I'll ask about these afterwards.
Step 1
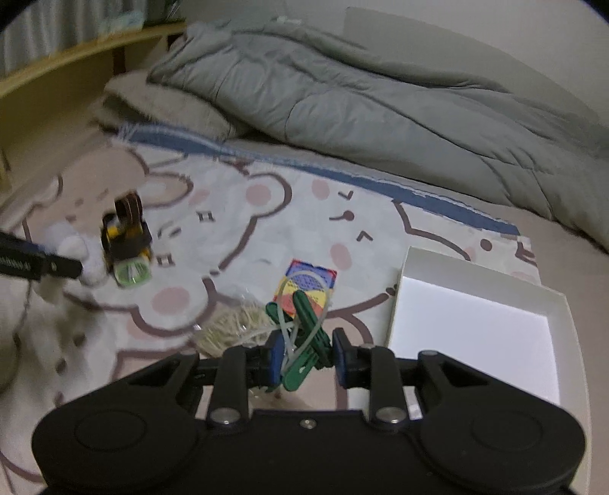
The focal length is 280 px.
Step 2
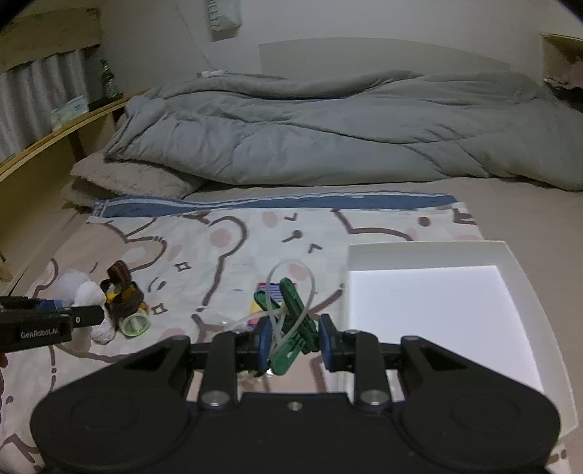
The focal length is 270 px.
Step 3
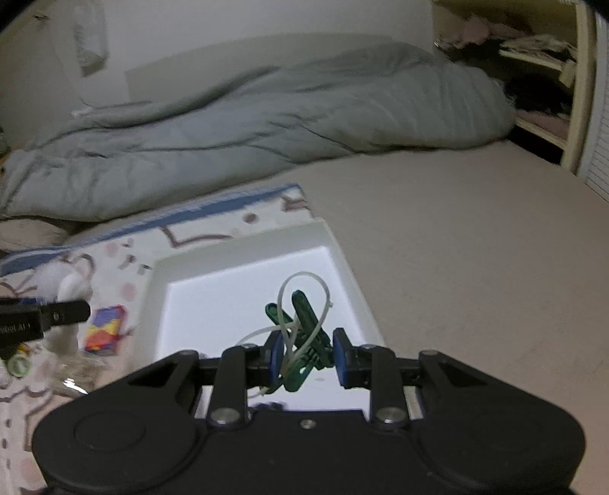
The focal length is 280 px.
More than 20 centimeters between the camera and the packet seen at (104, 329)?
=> yes
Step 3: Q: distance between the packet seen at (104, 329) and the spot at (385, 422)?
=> approx 43.6 centimeters
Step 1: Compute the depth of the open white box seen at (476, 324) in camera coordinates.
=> The camera is 31.4 centimeters from the open white box seen at (476, 324).
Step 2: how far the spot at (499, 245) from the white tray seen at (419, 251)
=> Estimated: 14.4 centimeters.
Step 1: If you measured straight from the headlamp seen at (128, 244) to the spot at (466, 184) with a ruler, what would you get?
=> Best guess: 65.0 centimeters.
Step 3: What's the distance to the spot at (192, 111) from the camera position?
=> Estimated at 81.9 centimeters.
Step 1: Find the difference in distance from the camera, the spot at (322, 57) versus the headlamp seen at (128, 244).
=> Estimated 38.9 centimeters.
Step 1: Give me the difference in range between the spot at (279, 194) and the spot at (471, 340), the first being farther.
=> Looks like 14.8 centimeters.
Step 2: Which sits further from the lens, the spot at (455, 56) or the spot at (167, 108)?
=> The spot at (455, 56).
